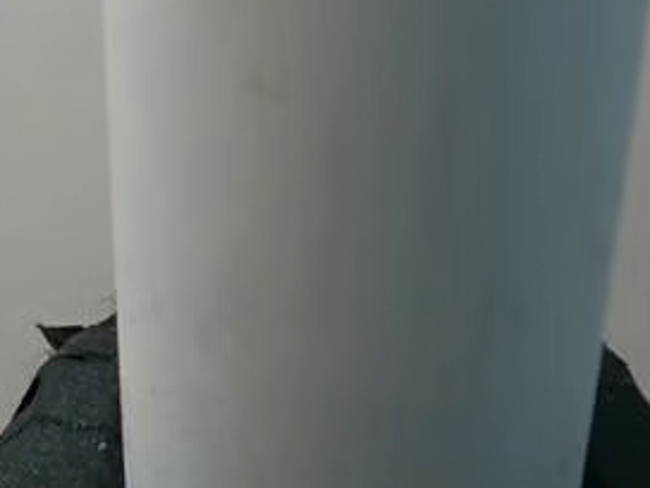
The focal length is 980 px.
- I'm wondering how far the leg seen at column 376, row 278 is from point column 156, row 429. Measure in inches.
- 0.7 inches.
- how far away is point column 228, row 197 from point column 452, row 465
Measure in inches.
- 0.8 inches.
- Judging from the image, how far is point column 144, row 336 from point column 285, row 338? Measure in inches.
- 0.4 inches.
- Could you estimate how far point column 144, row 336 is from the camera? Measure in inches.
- 2.4 inches.
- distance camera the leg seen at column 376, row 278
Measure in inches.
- 2.2 inches.
